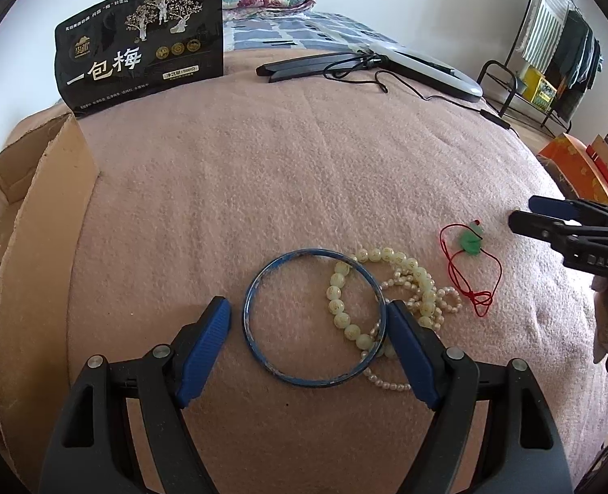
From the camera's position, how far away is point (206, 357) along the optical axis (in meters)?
0.082

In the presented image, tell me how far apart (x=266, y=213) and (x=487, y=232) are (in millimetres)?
165

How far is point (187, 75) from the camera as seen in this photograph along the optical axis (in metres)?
0.229

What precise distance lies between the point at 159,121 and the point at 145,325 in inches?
7.51

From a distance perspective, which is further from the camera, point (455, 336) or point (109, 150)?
point (109, 150)

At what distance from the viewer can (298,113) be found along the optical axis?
0.207 meters

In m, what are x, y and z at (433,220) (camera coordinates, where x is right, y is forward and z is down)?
(0.089, 0.155, -0.017)

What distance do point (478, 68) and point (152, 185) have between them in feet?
7.505

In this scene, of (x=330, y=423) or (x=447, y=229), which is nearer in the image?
(x=330, y=423)

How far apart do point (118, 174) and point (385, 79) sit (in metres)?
0.354

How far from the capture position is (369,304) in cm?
12.1

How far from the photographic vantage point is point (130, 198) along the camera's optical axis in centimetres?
14.0

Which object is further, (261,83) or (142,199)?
(261,83)

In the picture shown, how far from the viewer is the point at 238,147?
0.172m

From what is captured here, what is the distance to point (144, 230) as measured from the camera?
0.422ft

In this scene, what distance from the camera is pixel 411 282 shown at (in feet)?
0.414

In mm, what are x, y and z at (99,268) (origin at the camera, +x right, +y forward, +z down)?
(-122, 112, 14)

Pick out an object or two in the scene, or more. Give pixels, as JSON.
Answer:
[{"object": "blue bangle", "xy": [314, 316]}]
